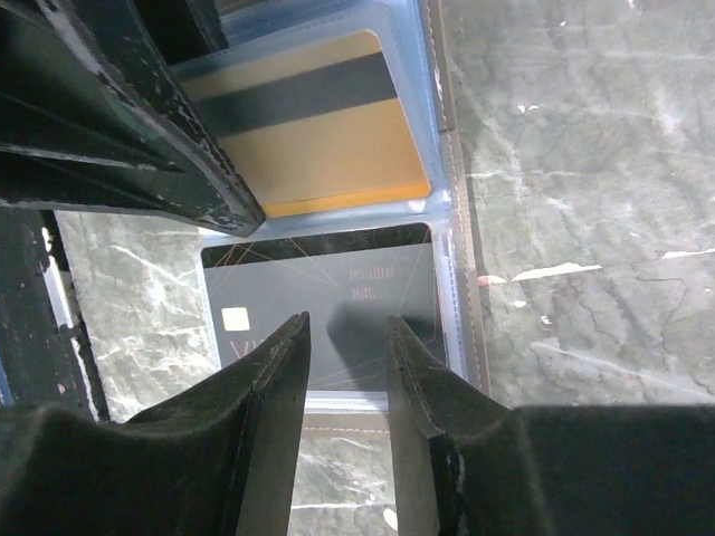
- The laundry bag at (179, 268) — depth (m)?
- laundry bag not visible
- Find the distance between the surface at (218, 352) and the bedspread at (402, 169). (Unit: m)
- not in the image
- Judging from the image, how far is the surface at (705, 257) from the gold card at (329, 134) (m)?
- approx. 0.108 m
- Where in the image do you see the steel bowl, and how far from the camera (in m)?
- no steel bowl in view
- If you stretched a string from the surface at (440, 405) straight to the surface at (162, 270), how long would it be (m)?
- approx. 0.158 m
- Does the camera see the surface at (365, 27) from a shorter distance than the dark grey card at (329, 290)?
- yes
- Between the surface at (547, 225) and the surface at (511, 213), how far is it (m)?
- approx. 0.011 m
